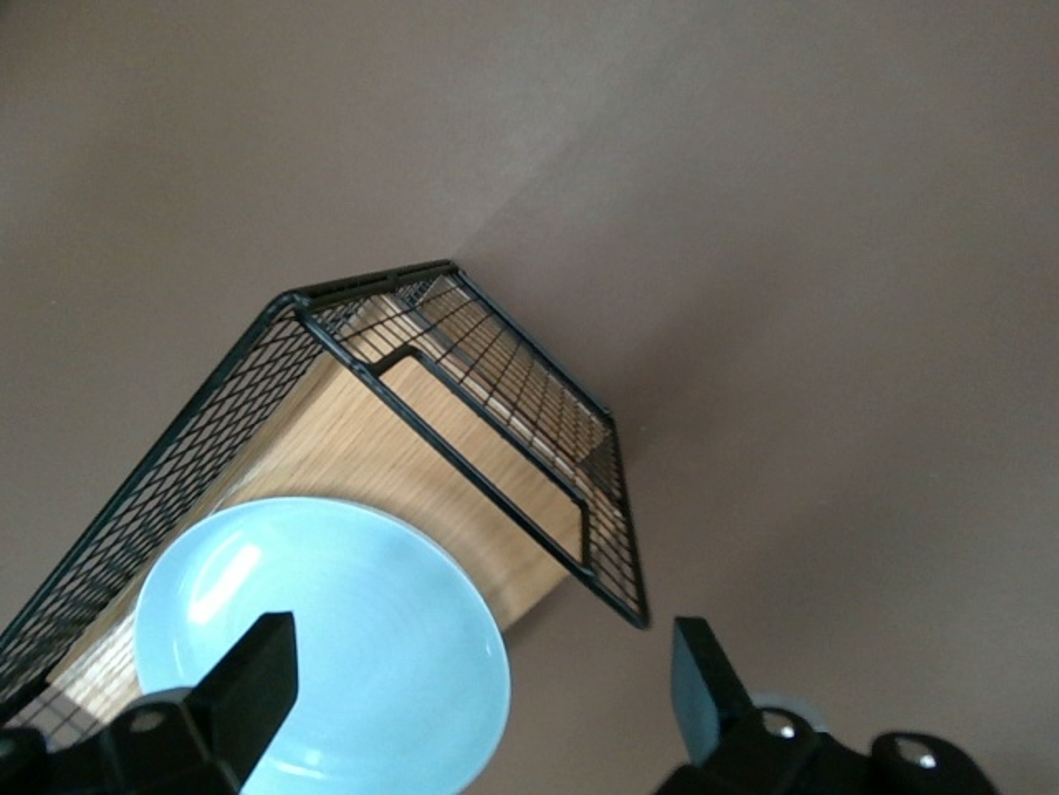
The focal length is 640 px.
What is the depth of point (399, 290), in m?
0.299
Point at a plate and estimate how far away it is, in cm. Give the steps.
Pixel: (402, 703)
Endpoints: (134, 645), (503, 645)
Apparent size = 503 − 134 = 369 px
Real size ≈ 18.2 cm
Depth = focal length × real size / apparent size = 640 × 18.2 / 369 = 31.6 cm
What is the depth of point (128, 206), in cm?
43.9
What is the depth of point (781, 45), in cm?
38.4
